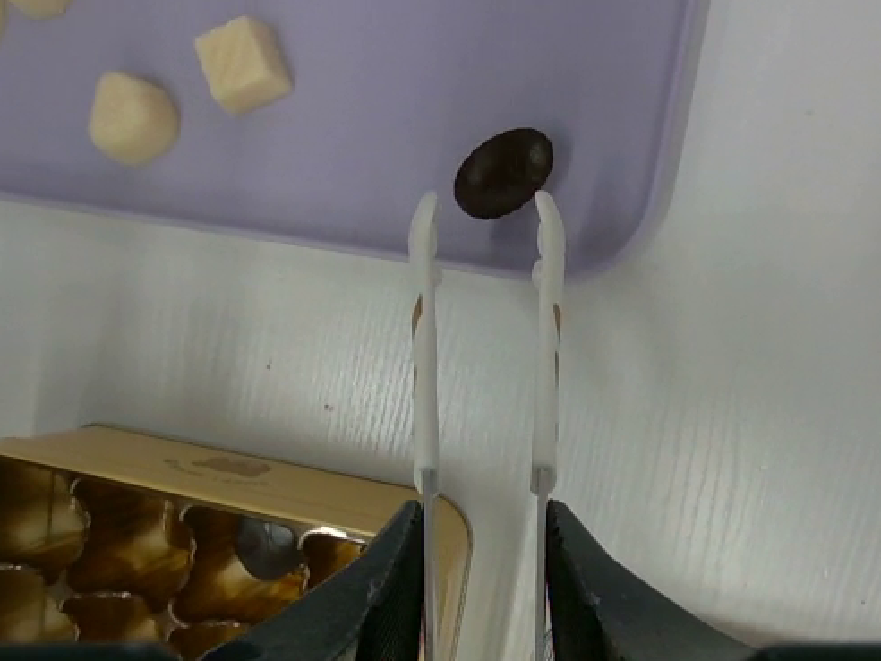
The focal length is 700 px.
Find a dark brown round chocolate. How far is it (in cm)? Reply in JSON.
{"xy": [505, 171], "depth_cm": 23.5}
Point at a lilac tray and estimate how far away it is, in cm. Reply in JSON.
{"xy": [410, 72], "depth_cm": 25.3}
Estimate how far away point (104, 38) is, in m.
0.271
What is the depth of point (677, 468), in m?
0.256
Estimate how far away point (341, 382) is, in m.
0.273
